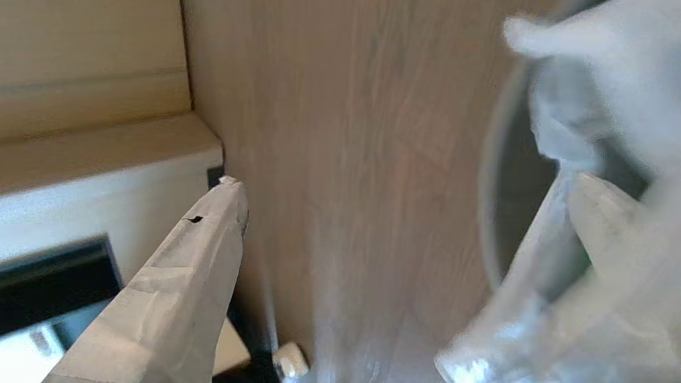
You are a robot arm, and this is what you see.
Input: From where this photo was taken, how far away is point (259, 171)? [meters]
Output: 1.254 m.
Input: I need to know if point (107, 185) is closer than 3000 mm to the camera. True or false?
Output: True.
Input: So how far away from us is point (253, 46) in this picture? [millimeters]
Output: 1072 mm.
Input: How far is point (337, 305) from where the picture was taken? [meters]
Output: 1.071 m.
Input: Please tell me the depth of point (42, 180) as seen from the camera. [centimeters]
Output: 121.3 cm.
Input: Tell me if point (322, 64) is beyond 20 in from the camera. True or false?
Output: True.
